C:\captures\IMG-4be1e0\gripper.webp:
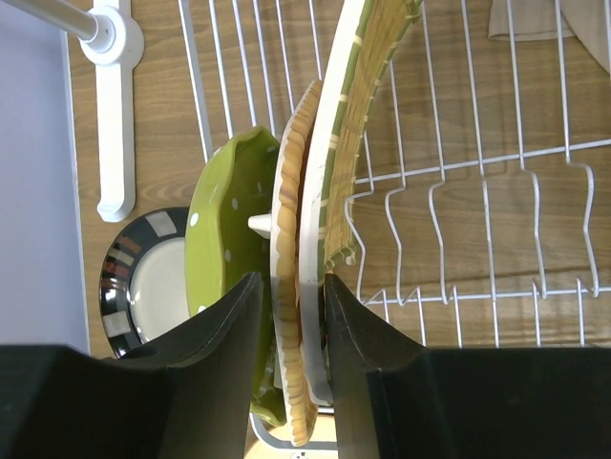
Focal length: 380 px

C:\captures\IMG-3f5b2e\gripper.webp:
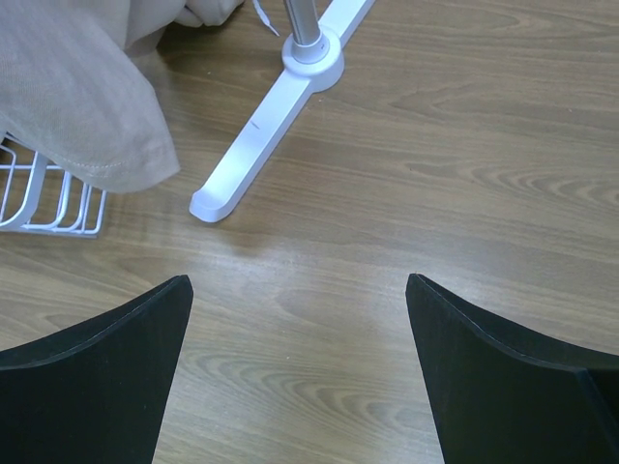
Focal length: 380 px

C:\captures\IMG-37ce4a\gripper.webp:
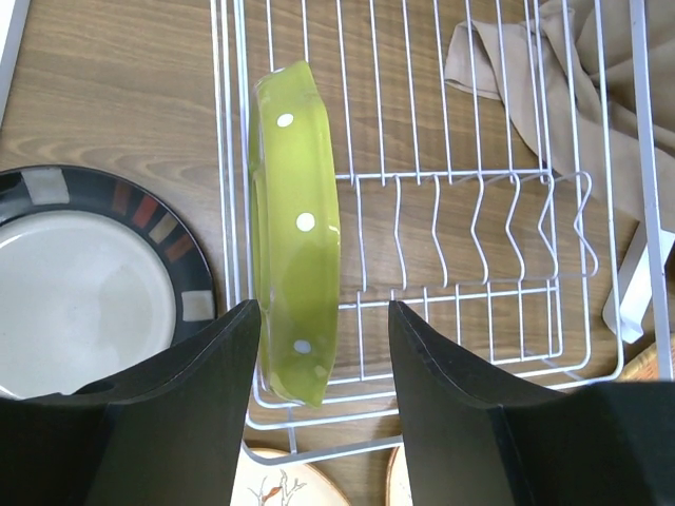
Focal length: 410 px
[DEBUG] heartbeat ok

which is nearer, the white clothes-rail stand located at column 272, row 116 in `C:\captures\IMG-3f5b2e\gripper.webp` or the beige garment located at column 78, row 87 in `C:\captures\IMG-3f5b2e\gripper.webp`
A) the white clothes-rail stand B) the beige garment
B
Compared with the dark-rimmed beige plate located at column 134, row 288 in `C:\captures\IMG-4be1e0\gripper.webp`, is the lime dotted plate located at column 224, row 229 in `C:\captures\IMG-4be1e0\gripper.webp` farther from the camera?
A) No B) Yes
A
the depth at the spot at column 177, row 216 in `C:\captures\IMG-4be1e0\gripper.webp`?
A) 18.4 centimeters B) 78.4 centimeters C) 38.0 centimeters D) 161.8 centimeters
C
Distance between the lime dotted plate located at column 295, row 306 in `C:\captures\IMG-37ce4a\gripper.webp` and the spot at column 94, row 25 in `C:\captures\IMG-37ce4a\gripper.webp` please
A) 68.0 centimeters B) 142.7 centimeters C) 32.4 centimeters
C
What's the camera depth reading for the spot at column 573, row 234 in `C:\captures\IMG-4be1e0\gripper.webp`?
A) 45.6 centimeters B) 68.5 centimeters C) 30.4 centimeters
C
